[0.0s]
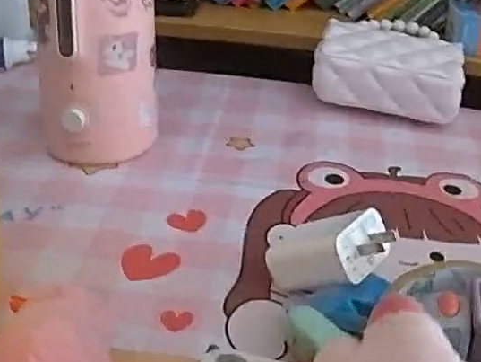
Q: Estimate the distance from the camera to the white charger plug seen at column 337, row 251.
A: 320 millimetres
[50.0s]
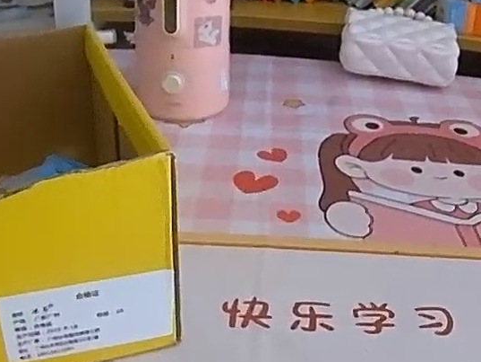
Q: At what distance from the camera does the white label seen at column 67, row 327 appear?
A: 326 millimetres
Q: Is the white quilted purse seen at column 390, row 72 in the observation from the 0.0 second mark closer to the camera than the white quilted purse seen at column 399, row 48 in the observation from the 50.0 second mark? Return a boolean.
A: true
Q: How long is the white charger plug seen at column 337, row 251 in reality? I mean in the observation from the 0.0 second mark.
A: 69 millimetres
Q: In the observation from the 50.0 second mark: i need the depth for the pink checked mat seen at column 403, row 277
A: 412 millimetres
